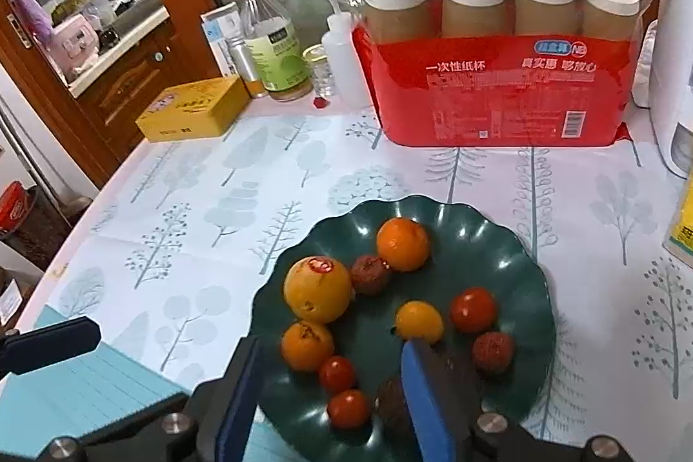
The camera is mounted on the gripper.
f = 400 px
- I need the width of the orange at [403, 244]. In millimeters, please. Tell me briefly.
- Best guess: 43 millimeters.
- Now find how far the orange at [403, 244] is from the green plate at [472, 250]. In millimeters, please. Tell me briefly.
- 63 millimeters
